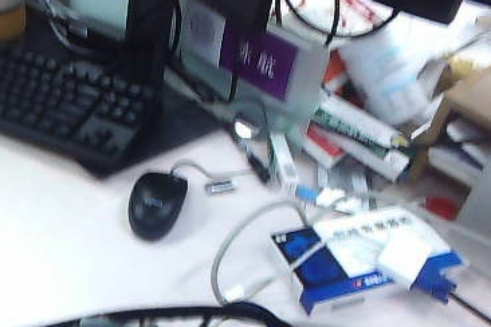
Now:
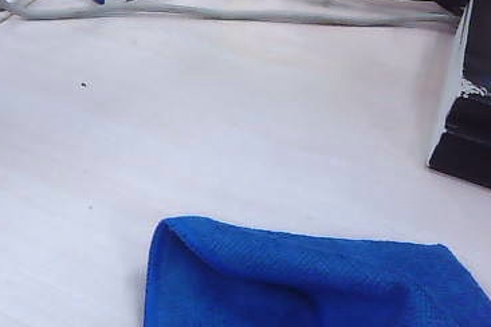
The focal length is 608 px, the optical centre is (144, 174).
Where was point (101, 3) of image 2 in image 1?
[307, 314]
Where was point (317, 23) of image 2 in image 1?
out of view
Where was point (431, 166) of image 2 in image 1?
out of view
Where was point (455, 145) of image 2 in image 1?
out of view
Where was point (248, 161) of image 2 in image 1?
out of view
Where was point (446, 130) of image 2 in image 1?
out of view
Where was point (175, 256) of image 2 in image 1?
out of view
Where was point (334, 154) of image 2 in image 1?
out of view
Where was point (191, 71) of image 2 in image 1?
out of view
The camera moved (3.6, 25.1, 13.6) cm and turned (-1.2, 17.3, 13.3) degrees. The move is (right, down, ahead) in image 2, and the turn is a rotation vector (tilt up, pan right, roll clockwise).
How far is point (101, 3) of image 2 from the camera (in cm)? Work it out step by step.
In image 1: (307, 314)
Lens distortion: small
Without the rotation = (307, 314) rotated by (1.2, -17.3, -13.3) degrees = (146, 277)
Disparity in y = 277 - 3 = 274 px
Pixels from centre = 277 - 174 = 103 px
Depth = (focal length * move down - pixels from centre * move ahead) / disparity = (608 * 25.1 - 103 * 13.6) / 274 = (15260.8 - 1400.8) / 274 = 13860 / 274 = 50.6 cm
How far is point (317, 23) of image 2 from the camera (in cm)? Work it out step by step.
In image 1: out of view, so can't triangulate
Estimated depth: about 52.2 cm
